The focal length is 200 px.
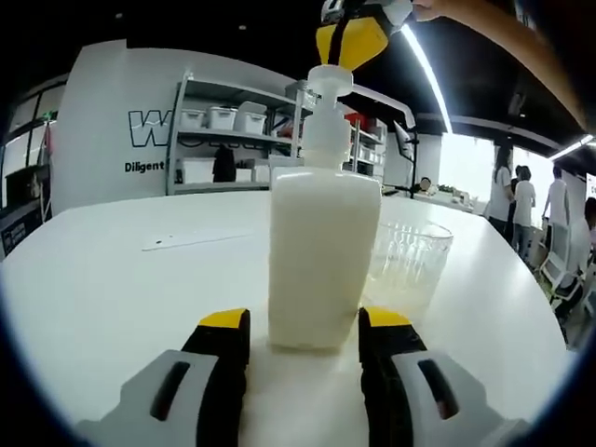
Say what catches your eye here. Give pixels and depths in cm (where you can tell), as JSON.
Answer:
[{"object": "bottle", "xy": [322, 256], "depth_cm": 10.0}, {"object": "clear cup", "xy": [410, 265]}, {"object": "white desk", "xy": [112, 289]}]

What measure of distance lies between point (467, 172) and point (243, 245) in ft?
18.97

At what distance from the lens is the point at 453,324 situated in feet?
0.43

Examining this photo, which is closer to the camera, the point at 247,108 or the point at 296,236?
the point at 296,236

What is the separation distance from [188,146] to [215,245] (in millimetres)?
2354

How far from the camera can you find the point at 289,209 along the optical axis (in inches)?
3.67

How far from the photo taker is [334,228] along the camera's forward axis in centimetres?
9.6

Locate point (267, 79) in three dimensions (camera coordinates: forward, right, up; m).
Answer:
(2.371, -0.522, 2.209)

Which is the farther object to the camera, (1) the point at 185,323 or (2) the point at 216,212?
(2) the point at 216,212

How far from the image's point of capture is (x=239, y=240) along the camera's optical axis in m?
0.32

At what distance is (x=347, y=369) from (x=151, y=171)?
2561 millimetres

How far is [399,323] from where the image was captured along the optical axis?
7.9cm

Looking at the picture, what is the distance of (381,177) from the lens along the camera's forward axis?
14.635ft

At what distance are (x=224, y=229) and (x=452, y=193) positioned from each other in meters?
3.86

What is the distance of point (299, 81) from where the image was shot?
221.5 cm

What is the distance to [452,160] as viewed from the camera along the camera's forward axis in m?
4.01

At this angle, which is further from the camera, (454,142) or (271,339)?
(454,142)

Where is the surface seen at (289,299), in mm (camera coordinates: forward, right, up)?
(107, -7, -42)
